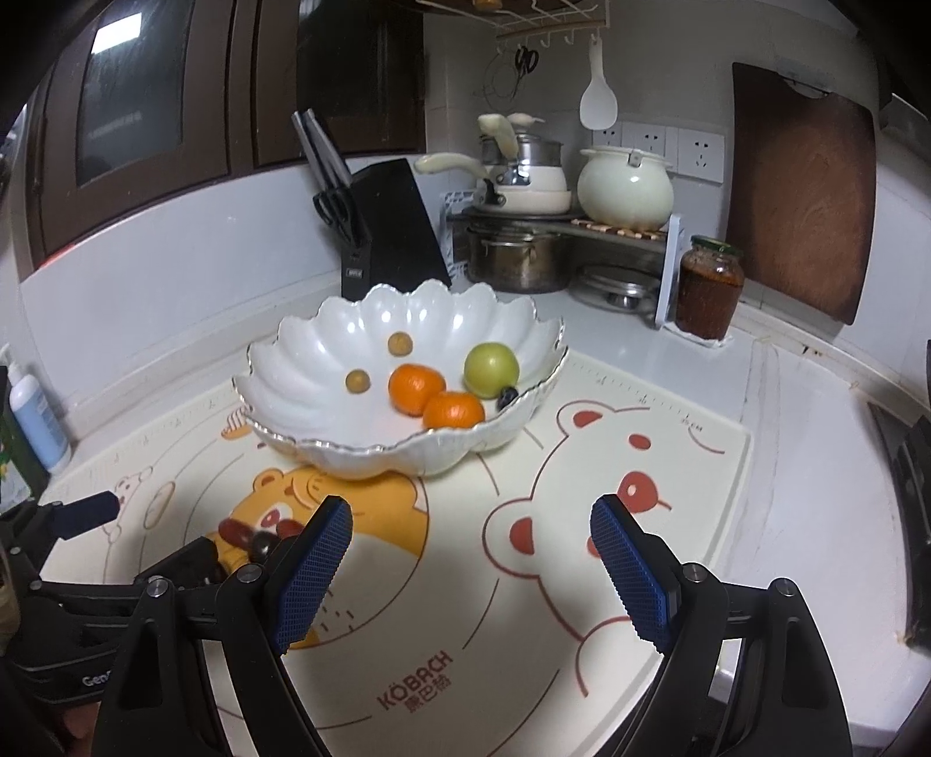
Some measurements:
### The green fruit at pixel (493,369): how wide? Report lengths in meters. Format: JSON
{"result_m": 0.047}

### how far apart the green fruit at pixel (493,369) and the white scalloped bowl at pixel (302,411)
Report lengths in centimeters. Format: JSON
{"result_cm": 17.3}

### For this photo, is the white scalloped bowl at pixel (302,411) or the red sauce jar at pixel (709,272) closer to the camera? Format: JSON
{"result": "white scalloped bowl"}

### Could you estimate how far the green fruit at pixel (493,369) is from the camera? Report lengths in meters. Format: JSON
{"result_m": 0.295}

